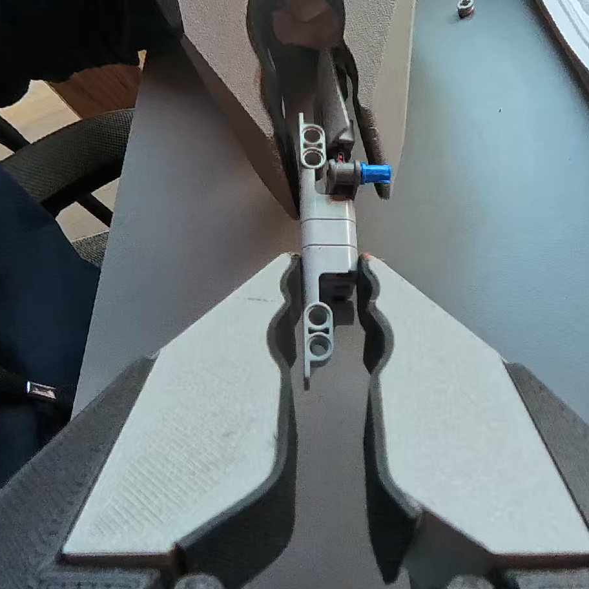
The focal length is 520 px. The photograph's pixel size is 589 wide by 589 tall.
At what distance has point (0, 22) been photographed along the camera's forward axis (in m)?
0.35

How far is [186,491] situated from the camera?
0.07 m

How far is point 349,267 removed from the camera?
0.451 feet

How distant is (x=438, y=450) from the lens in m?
0.07

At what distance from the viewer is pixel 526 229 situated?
178 mm

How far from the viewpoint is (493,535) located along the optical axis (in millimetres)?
63

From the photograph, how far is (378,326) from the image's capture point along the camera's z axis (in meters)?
0.10

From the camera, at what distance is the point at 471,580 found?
58 mm
